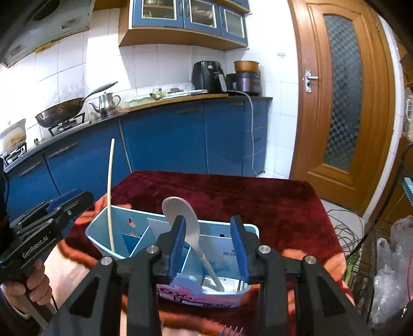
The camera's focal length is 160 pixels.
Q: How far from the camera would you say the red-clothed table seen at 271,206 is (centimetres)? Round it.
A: Roughly 32 cm.
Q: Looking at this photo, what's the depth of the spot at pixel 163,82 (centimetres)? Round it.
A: Around 106 cm.
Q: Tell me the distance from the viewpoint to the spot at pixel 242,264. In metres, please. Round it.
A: The spot at pixel 242,264 sits about 0.08 m away.
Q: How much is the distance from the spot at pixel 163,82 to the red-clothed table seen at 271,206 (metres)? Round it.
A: About 1.22 m, straight-line.
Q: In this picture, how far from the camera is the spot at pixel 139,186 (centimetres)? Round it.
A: Depth: 41 cm.
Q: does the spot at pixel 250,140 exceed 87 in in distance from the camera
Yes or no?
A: no
